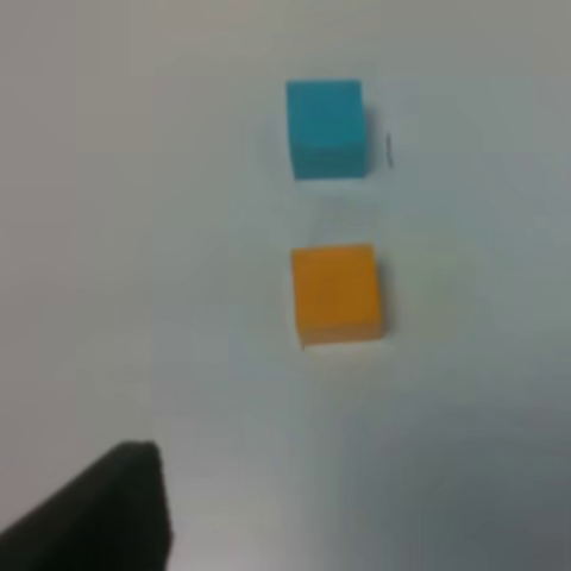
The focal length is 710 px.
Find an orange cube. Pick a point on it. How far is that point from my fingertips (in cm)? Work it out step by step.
Where the fingertips would meet: at (406, 474), depth ≈ 12.0 cm
Orange cube: at (336, 294), depth ≈ 34.0 cm
Forward = object depth - fingertip depth = 34.0 - 12.0 = 22.0 cm
Right of the fingertips ≈ -2.5 cm
Down from the fingertips ≈ -2.9 cm
Total distance = sqrt(forward^2 + right^2 + down^2) = sqrt(22.0^2 + (-2.5)^2 + (-2.9)^2) = 22.3 cm
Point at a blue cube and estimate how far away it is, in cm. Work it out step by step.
Pixel: (324, 126)
Edges: (325, 80), (330, 179)
Apparent span = sqrt((330 - 325)^2 + (179 - 80)^2) = 99 px
Actual span ≈ 5.2 cm
Distance = focal length * actual span / apparent span = 710 * 5.2 / 99 = 37.3 cm
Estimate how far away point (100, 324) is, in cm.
37.1
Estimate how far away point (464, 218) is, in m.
0.401
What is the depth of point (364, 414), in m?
0.363
